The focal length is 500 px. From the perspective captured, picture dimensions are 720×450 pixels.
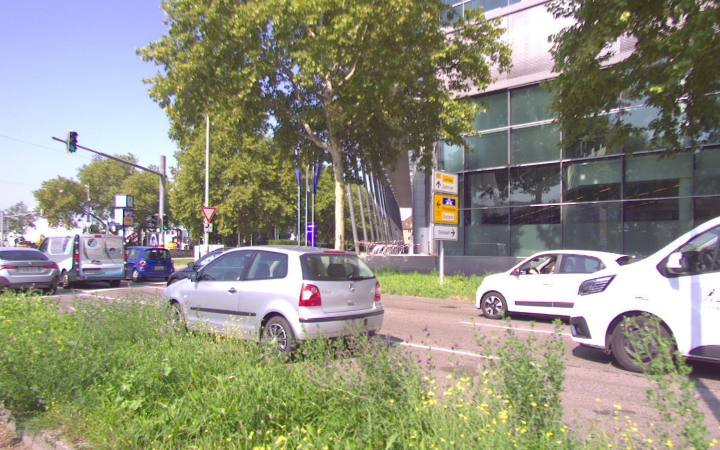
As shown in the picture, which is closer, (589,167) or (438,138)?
(438,138)

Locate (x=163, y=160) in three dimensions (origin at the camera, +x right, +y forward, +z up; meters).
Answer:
(-10.54, 27.20, 3.35)

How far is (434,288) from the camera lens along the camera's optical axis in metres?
15.6

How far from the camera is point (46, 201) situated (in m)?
79.3

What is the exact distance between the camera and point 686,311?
5488 millimetres

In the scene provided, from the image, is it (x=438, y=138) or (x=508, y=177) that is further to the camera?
(x=508, y=177)

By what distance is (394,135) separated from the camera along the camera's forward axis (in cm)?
2335

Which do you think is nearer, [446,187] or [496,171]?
[446,187]

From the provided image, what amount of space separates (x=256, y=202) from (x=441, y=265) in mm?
27412

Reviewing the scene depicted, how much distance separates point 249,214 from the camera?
5926cm

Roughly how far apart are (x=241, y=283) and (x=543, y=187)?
26551 millimetres

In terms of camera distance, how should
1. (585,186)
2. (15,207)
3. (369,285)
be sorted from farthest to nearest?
(15,207) > (585,186) > (369,285)

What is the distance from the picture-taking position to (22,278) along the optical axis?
14.2 m

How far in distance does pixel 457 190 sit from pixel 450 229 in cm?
135

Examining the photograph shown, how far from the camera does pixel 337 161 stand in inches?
902

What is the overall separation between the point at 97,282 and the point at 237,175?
31.3 meters

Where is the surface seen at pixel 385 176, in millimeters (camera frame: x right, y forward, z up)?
(1208, 23344, 2208)

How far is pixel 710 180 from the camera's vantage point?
19092 mm

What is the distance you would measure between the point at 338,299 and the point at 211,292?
216cm

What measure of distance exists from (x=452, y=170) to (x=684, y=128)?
282 inches

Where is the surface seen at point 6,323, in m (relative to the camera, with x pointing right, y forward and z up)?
(-4.44, 6.40, -1.21)

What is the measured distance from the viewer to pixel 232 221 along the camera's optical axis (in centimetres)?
5594

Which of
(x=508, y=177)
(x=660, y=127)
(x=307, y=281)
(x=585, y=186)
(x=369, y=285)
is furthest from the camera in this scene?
(x=585, y=186)
